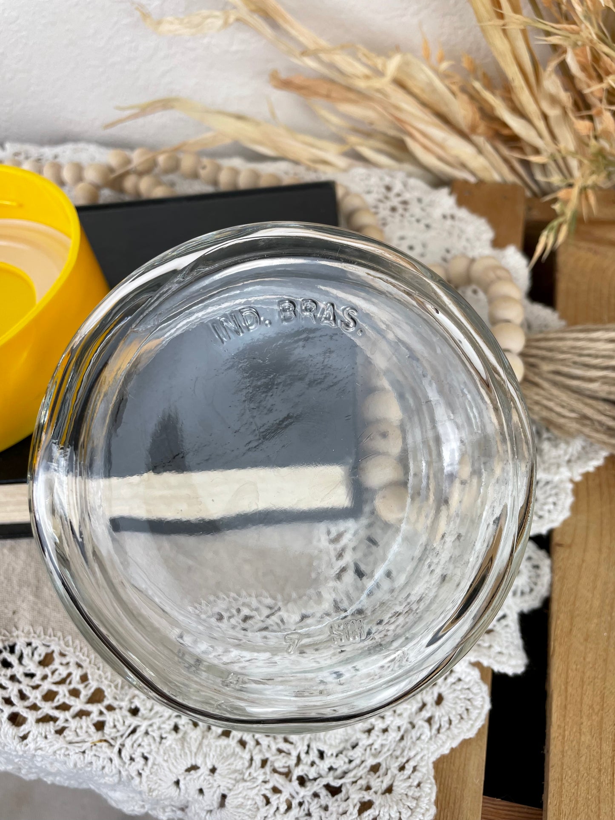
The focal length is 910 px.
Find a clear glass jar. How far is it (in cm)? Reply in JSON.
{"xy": [284, 477], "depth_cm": 18.1}
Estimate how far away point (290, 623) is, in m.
0.18
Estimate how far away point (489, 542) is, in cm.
17.3
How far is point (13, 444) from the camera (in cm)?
19.5
